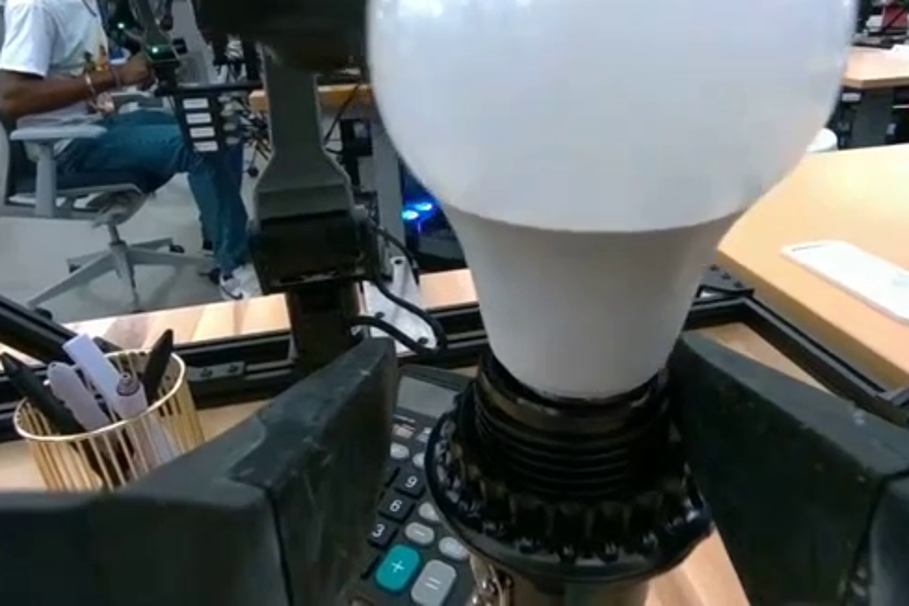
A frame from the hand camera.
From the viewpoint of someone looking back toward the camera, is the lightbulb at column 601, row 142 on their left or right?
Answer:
Left.
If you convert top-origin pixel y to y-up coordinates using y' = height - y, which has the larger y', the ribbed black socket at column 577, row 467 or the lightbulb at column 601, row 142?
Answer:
The lightbulb.
